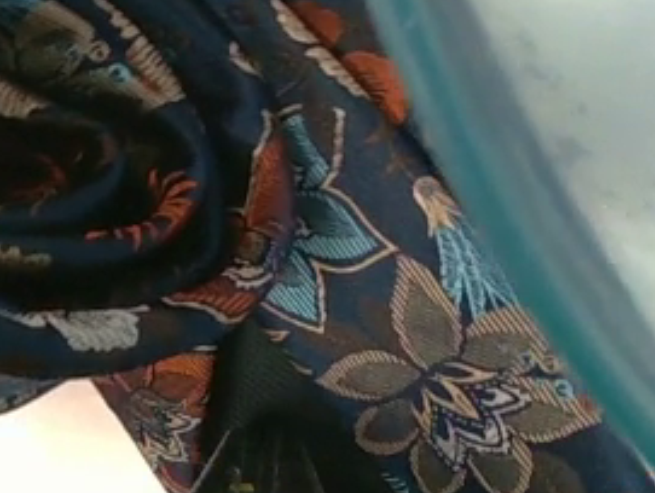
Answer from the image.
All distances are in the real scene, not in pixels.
How much is the distance from the spot at pixel (612, 455) to the spot at pixel (211, 18)? Roughly is fine. 0.07 meters
How much is the distance from the spot at pixel (600, 15) to the spot at pixel (35, 107)? Roughly is fine. 0.07 meters
How much is the distance from the spot at pixel (296, 240) to the spot at pixel (462, 484)? Roughly is fine. 0.04 meters
Say the depth of the spot at pixel (600, 15). Roughly is fine. 0.12 meters
What distance is the spot at pixel (296, 240) from the camera at? Roughly is fine. 0.12 meters
How far is the spot at pixel (462, 484) from where the picture was taken? Roughly is fine. 0.13 meters
Quick one: depth of the spot at pixel (576, 341)? Roughly is fine. 0.12 meters
